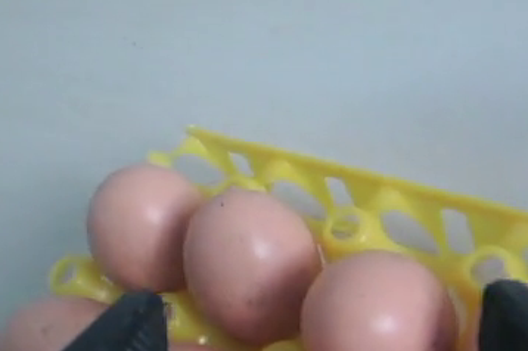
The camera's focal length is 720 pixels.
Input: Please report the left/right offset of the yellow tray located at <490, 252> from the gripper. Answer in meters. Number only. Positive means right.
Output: 0.051
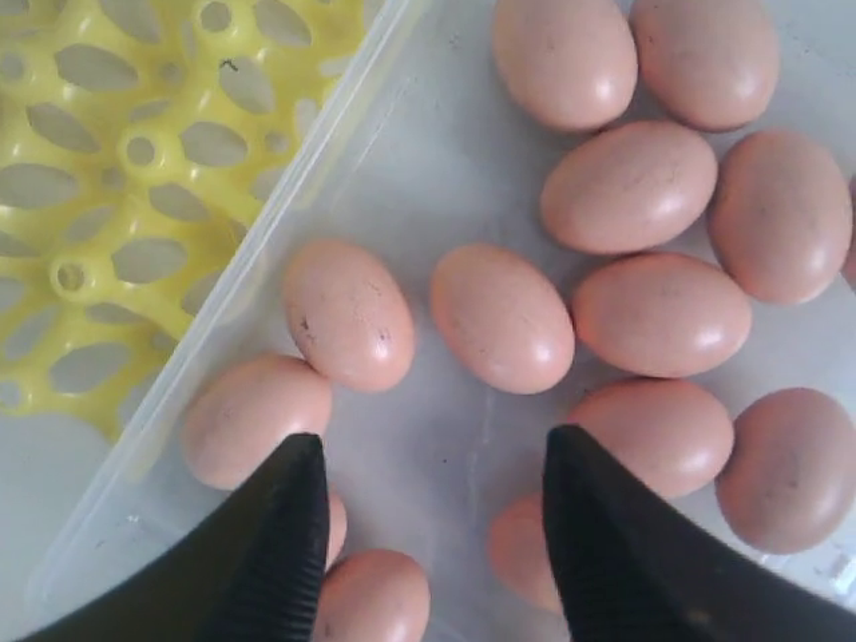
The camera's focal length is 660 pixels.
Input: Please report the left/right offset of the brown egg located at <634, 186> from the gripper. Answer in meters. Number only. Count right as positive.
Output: 0.068
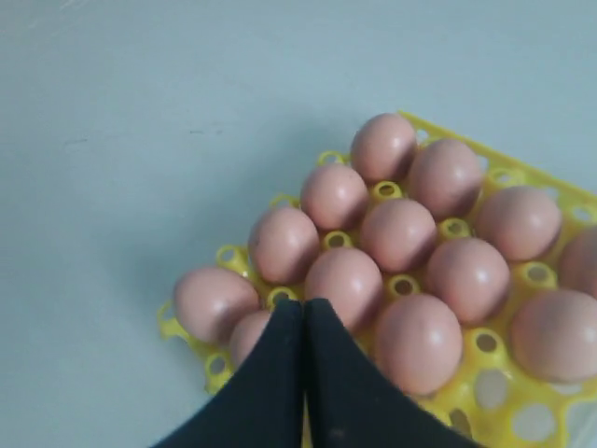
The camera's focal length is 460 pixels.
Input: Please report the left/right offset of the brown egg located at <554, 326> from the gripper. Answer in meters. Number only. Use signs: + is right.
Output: 0.107
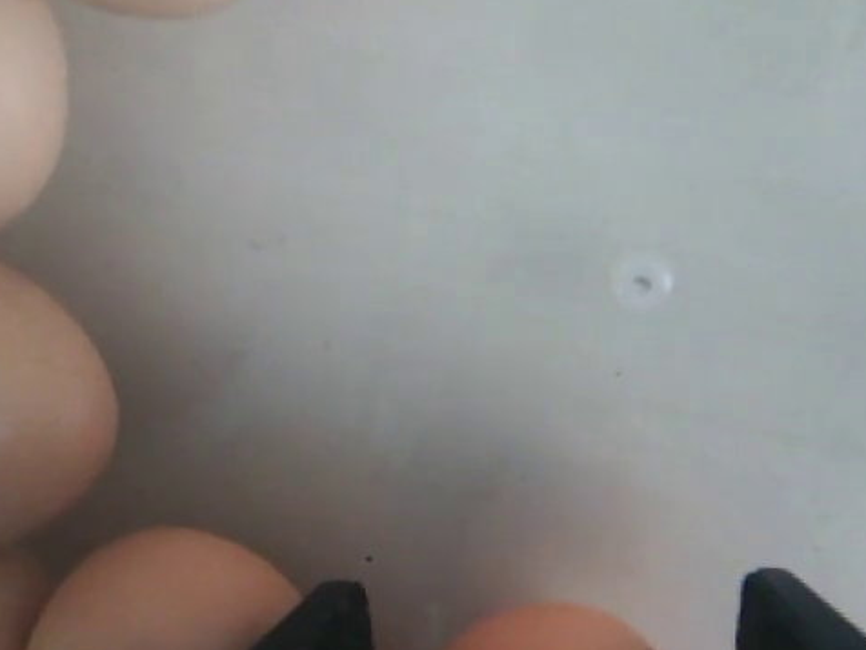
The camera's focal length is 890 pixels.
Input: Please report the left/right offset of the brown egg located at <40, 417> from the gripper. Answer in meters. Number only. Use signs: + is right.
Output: -0.062
